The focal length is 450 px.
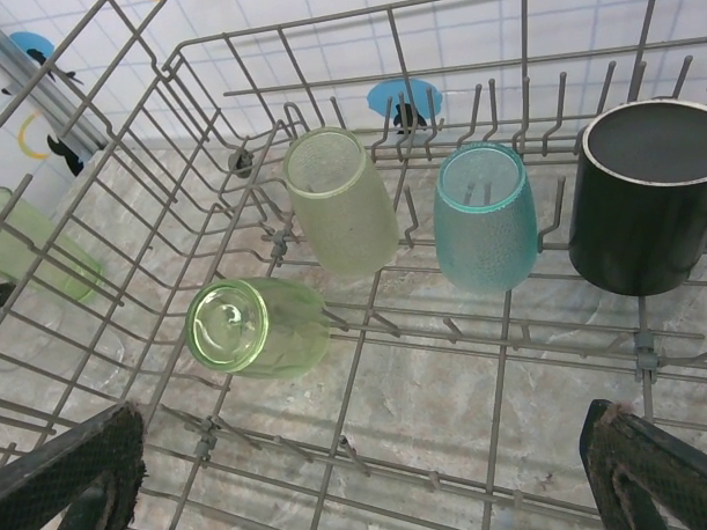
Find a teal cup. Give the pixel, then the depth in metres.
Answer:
(485, 220), 0.279 metres

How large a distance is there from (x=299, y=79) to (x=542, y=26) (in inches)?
10.74

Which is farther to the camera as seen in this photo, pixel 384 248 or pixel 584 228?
pixel 384 248

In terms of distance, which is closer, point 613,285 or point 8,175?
point 613,285

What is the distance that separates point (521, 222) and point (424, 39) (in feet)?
0.845

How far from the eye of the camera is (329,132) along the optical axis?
0.316 m

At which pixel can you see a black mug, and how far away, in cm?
(648, 196), 24.6 cm

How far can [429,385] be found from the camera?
0.363 m

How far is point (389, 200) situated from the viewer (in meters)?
0.350

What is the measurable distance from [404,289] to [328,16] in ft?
0.885

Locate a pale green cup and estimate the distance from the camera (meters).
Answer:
[341,204], 0.305 meters

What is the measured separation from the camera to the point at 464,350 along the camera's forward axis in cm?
37.0

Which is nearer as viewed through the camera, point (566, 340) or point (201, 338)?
point (201, 338)

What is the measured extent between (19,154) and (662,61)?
0.841 meters

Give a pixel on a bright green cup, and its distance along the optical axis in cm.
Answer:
[256, 325], 30.4 cm

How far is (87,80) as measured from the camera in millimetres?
657

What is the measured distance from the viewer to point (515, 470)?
31.2cm

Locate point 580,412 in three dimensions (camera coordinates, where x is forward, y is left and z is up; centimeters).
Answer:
(32.0, -16.1, -10.4)

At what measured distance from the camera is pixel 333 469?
35.1 centimetres

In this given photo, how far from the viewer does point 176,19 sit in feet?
1.699

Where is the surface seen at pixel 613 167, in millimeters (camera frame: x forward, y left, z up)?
(255, -148, 56)
